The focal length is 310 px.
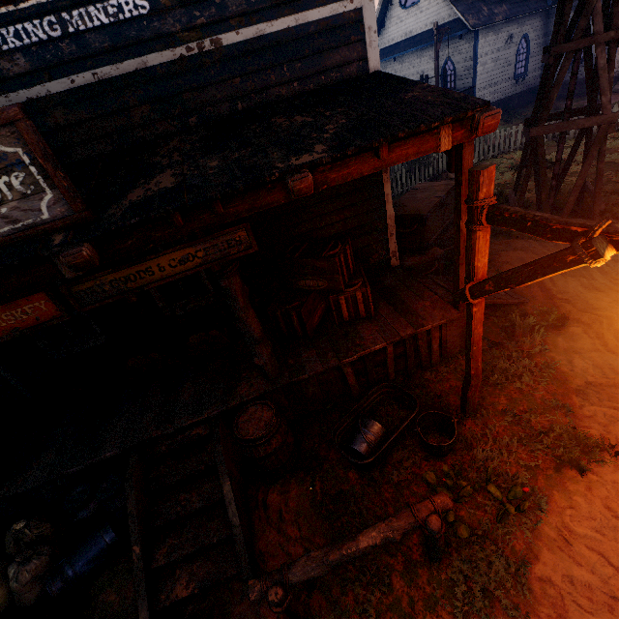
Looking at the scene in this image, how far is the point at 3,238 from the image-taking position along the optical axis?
2.65 m

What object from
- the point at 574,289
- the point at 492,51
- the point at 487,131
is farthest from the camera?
the point at 492,51

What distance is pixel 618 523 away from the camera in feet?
10.3

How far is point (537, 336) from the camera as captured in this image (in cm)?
501

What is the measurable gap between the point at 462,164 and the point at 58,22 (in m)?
4.88

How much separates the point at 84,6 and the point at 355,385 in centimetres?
586

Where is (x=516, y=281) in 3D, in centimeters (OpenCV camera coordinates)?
(175, -23, 261)

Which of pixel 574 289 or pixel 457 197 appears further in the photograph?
pixel 574 289

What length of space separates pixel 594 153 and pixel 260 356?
27.2 feet

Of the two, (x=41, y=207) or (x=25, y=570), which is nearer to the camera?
(x=41, y=207)

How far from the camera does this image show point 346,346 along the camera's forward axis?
15.6 ft

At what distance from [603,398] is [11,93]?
840 centimetres

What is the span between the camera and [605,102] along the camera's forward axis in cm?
622

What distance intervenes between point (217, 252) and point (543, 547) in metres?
4.51

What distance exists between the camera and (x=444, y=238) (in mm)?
7320

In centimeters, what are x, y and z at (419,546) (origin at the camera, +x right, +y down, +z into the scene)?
(120, 261, 340)

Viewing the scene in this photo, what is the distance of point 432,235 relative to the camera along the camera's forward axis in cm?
694

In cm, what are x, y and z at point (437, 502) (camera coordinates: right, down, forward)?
(120, 181, 290)

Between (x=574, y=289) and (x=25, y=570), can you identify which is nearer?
(x=25, y=570)

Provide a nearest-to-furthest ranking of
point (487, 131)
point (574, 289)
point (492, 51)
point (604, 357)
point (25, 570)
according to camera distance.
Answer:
point (487, 131) < point (25, 570) < point (604, 357) < point (574, 289) < point (492, 51)

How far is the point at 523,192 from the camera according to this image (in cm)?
761

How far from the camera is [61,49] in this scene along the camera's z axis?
359cm

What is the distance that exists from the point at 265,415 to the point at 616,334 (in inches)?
222
